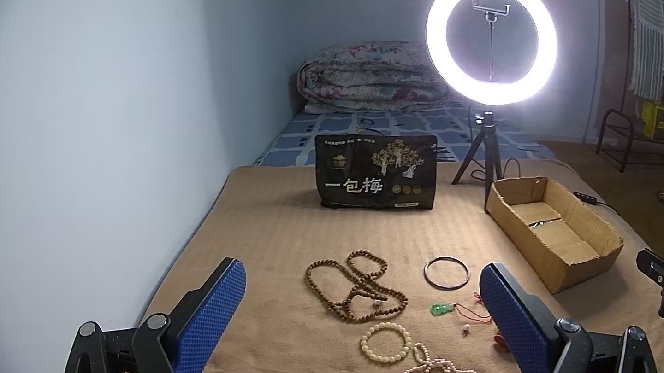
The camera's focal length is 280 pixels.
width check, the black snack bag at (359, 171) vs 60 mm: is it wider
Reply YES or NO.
YES.
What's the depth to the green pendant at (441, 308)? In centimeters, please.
~34.6 cm.
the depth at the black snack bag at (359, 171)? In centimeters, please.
~55.2 cm.
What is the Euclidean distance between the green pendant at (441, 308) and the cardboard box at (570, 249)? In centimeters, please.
~27.7 cm.
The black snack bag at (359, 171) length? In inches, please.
~9.2 in.
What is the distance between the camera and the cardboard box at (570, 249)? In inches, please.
~15.7 in.
